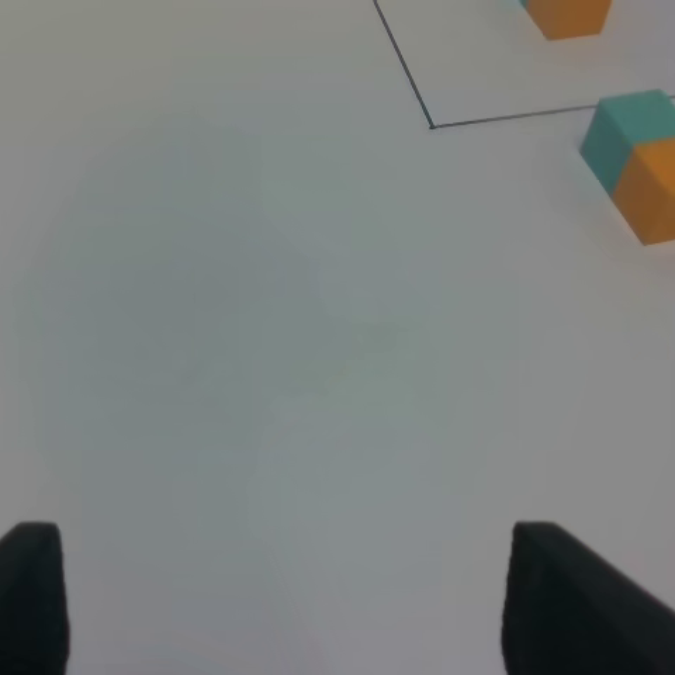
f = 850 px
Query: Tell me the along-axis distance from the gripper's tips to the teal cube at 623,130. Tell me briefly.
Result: Approximately 0.389 meters.
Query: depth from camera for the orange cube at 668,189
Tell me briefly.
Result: It's about 0.455 meters away.
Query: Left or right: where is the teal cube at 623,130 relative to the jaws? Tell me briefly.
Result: Right, I think.
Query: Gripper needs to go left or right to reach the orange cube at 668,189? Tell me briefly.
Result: Right for the orange cube at 668,189.
